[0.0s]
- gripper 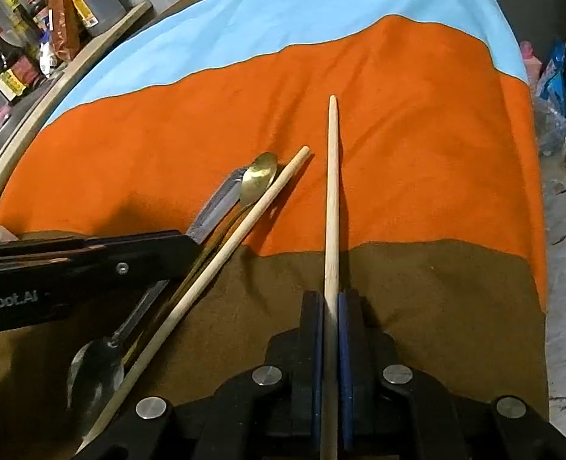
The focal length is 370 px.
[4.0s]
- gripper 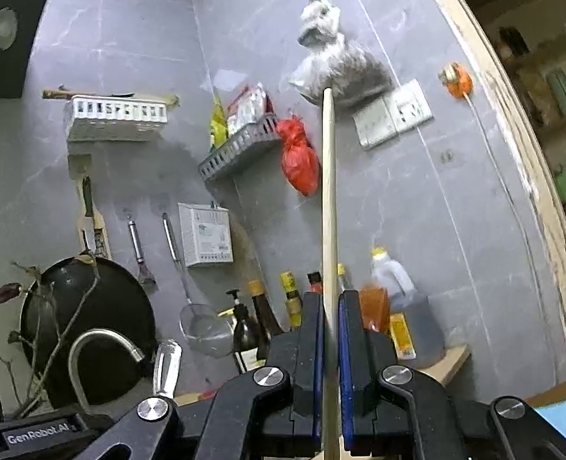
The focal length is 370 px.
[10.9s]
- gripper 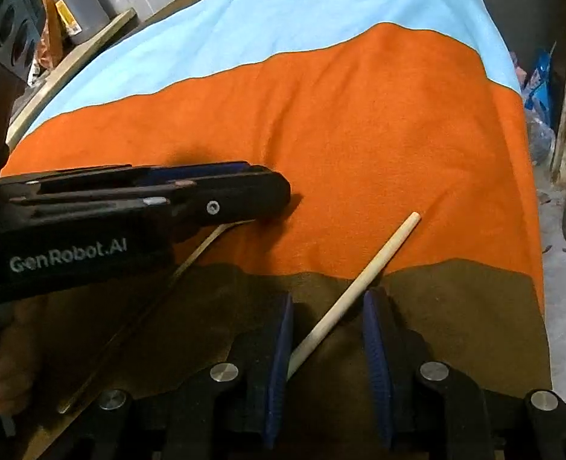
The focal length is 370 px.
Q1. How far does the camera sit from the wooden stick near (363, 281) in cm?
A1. approx. 12.1 cm

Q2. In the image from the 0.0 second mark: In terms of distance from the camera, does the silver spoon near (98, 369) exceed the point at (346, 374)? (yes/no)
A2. yes

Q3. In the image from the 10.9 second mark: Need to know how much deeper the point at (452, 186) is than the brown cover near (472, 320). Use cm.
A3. approx. 2.9 cm

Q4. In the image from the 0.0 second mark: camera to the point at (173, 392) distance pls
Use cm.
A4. approx. 13.1 cm

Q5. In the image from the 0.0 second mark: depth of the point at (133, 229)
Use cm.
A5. approx. 20.2 cm

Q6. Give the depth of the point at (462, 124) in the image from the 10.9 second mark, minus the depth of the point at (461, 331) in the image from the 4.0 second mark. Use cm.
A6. -51.7 cm

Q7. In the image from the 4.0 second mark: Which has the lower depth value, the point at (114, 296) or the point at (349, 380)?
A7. the point at (349, 380)

